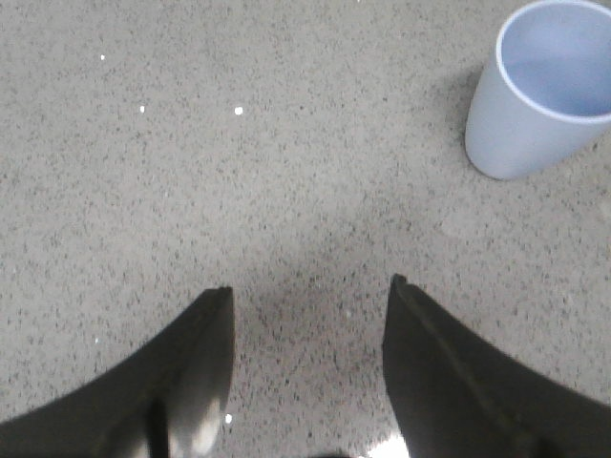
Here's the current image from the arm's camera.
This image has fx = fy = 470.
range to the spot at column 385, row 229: 32 centimeters.
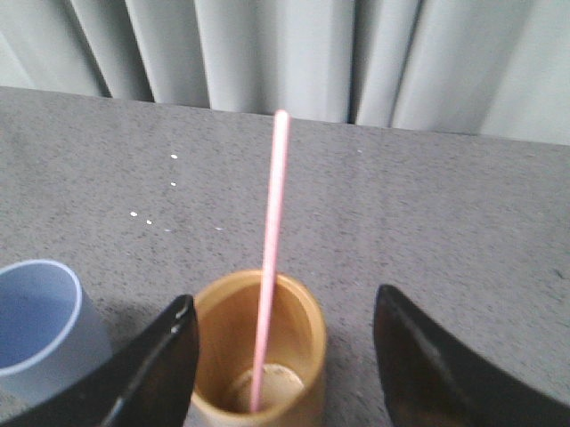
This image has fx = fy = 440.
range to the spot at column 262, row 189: 48 centimeters.
